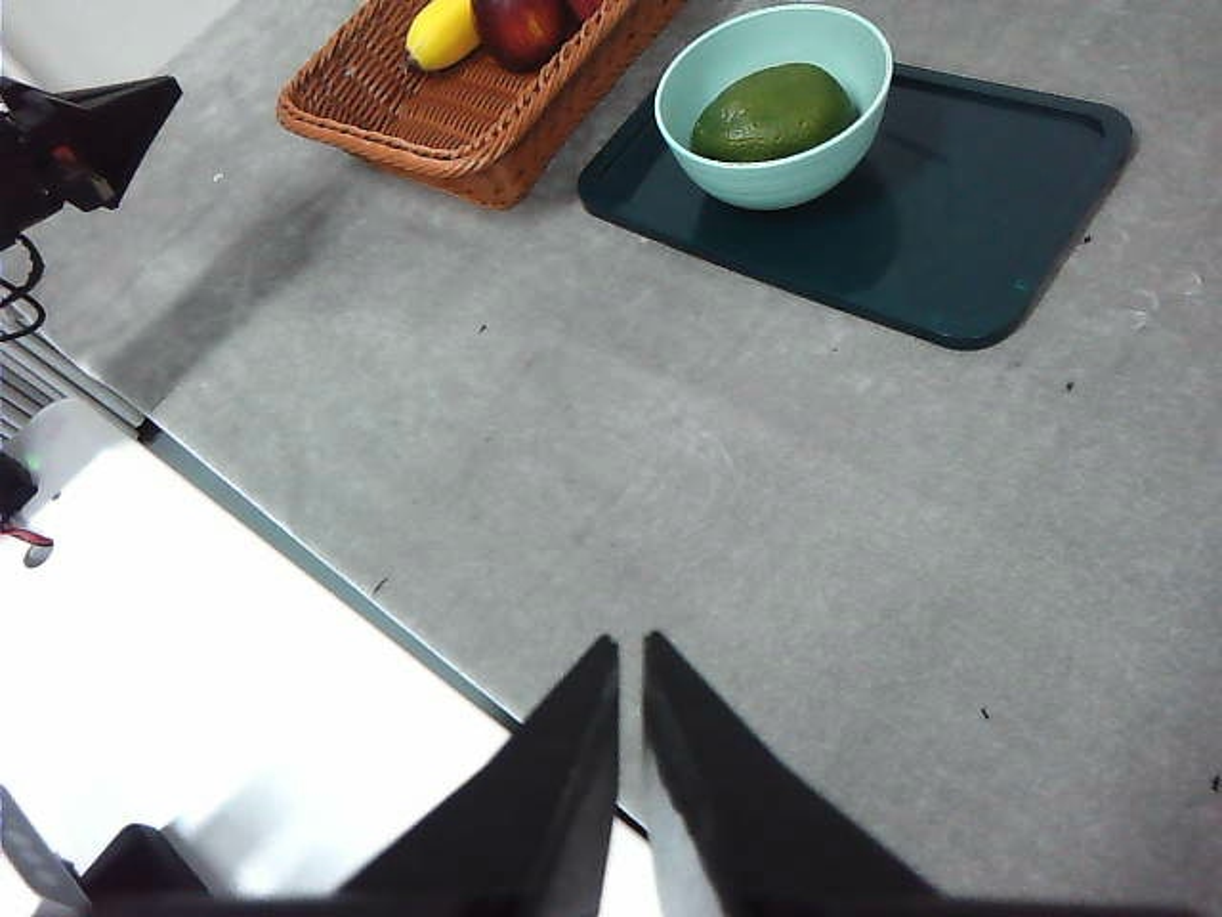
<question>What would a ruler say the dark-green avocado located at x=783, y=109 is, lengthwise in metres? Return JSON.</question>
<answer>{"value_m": 0.079}</answer>
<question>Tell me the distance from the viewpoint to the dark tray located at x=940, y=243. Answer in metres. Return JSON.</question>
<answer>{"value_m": 0.429}</answer>
